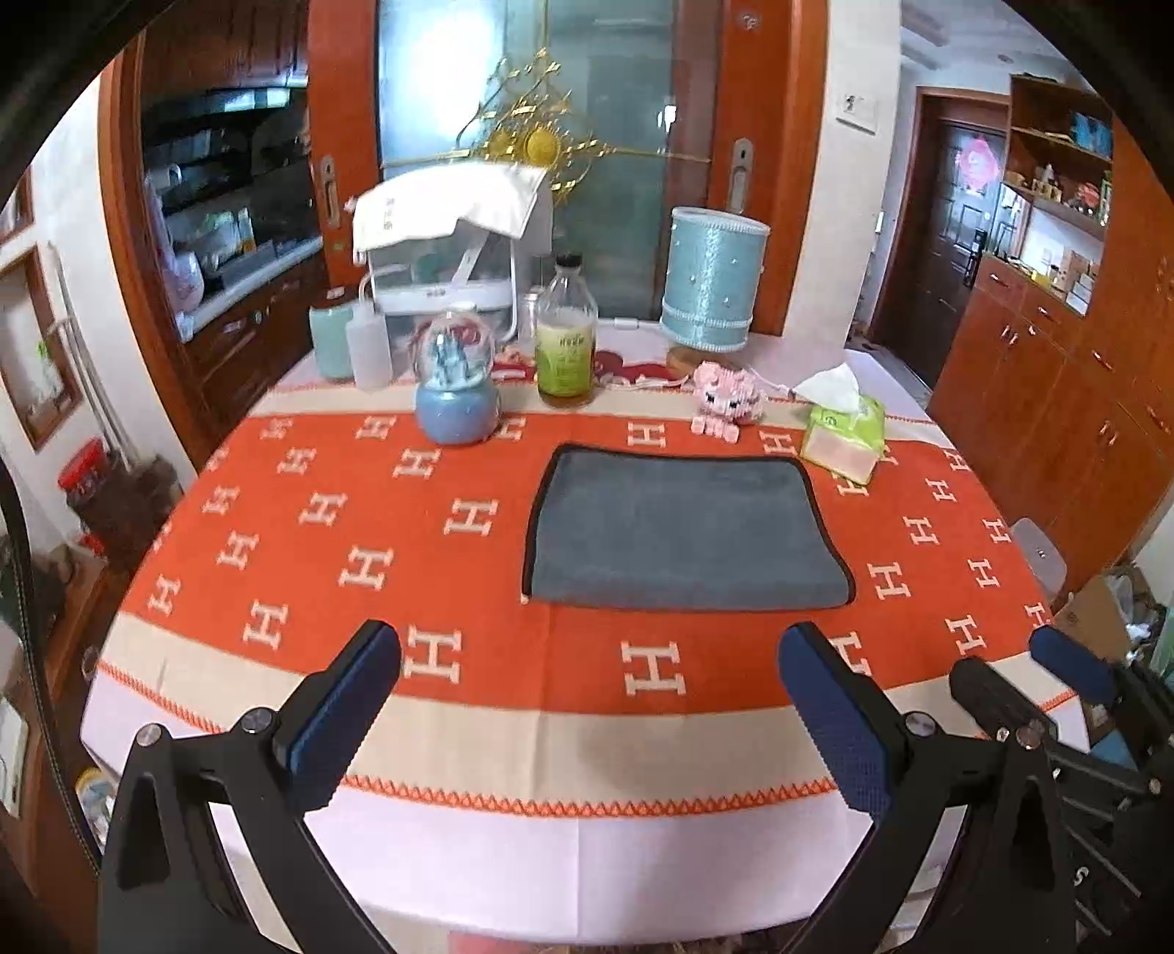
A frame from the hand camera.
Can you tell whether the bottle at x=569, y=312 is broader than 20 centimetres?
No.

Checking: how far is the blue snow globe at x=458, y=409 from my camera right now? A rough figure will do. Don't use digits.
Forty-eight centimetres.

